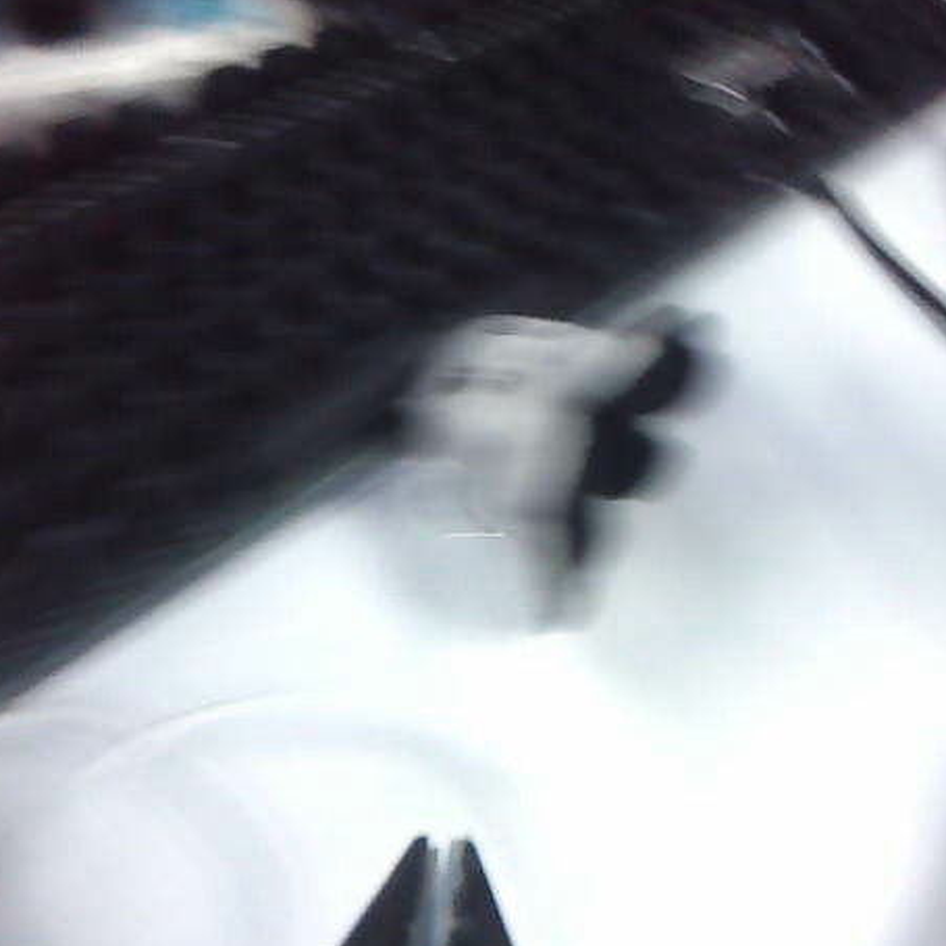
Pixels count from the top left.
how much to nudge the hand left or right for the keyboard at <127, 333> 9.9cm left to line up with the keyboard at <127, 333>.
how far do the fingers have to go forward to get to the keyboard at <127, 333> Close to 16.8cm.
